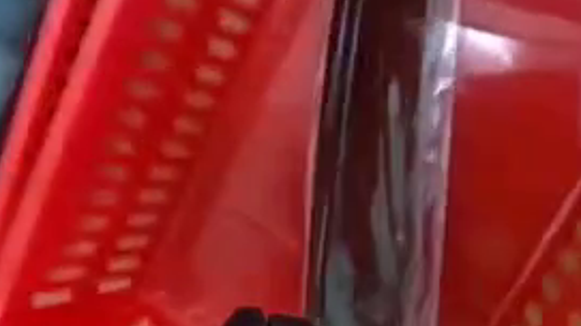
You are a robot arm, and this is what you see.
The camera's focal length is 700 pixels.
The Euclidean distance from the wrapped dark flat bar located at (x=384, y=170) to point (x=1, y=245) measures 91 mm.
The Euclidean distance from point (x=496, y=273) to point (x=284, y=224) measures 53 mm.
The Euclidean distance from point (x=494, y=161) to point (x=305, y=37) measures 55 mm.
